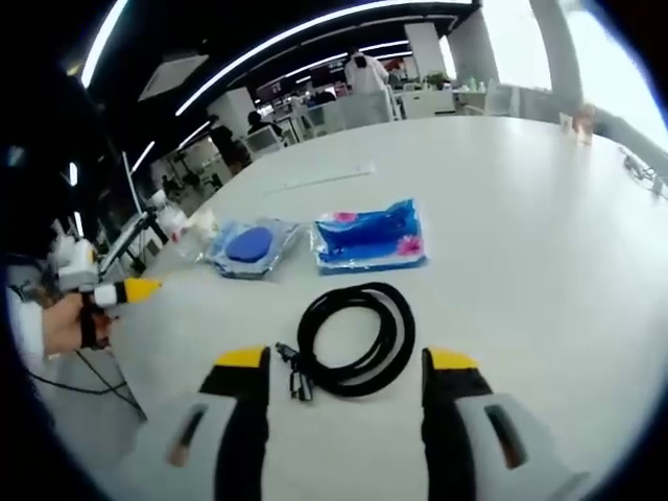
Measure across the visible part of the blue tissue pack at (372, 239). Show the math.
Physical span ~ 13.4 cm
Edge pixels: (312, 250), (420, 231)
Span in the image = sqrt((420 - 312)**2 + (250 - 231)**2) = 110 px
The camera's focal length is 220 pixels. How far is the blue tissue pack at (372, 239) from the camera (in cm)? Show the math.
Depth = focal length * physical span / span in the image = 220 * 13.4 / 110 = 26.8 cm
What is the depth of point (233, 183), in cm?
85.5
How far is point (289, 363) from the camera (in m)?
0.19
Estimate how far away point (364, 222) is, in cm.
26.1
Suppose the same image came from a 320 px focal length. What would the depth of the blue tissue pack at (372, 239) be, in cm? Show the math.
Depth = focal length * physical span / span in the image = 320 * 13.4 / 110 = 39.0 cm
